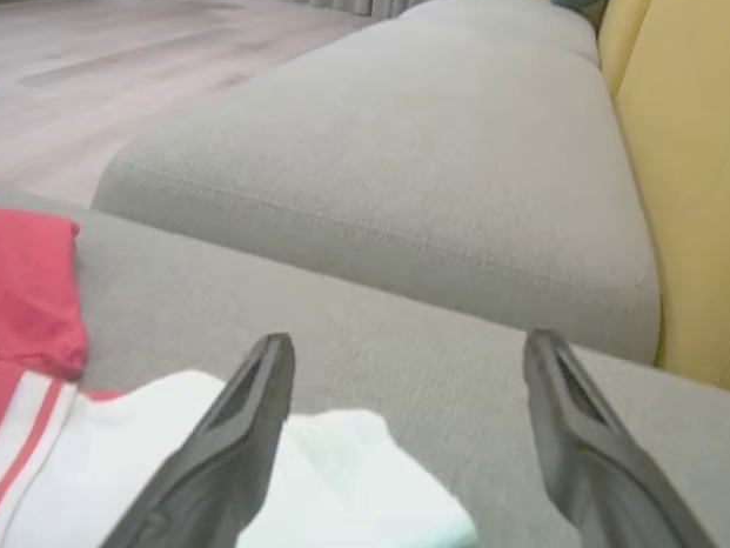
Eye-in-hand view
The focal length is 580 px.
**Question:** Depth to the point at [506, 11], please.
**Answer:** about 178.0 cm

**Question:** depth of the point at [470, 475]
**Answer:** about 22.6 cm

**Question:** Checking: how far is the point at [729, 111] from my camera right now?
**Answer:** about 53.7 cm

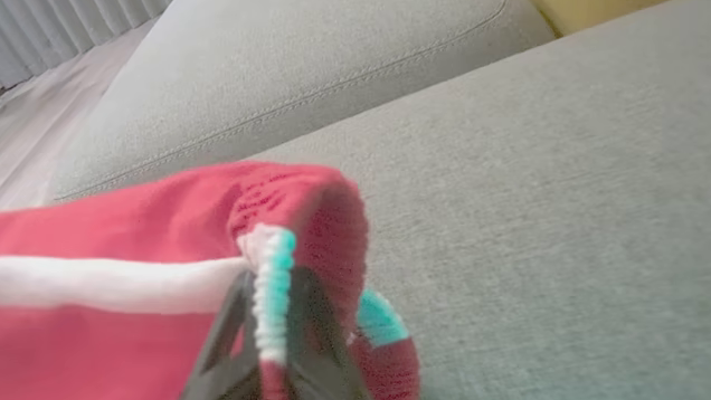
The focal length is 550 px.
**Question:** Depth to the point at [468, 284], please.
**Answer:** about 18.1 cm

**Question:** depth of the point at [446, 209]
**Answer:** about 21.7 cm

**Question:** Checking: how far is the point at [574, 398] from my camera right now?
**Answer:** about 14.1 cm

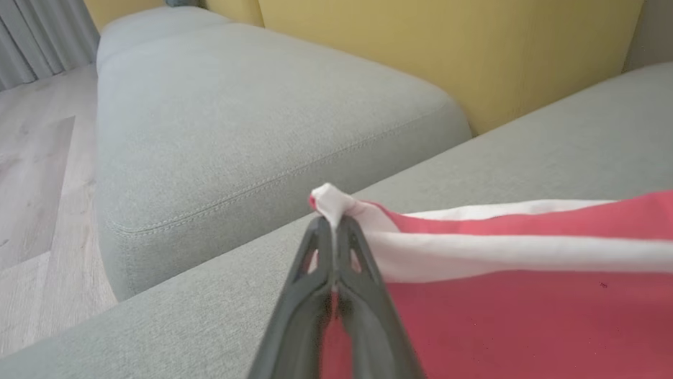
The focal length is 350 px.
**Question:** Depth to the point at [155, 21], please.
**Answer:** about 162.5 cm

**Question:** depth of the point at [423, 35]
**Answer:** about 63.6 cm

**Question:** Checking: how far is the point at [343, 178] from my camera right now?
**Answer:** about 46.7 cm

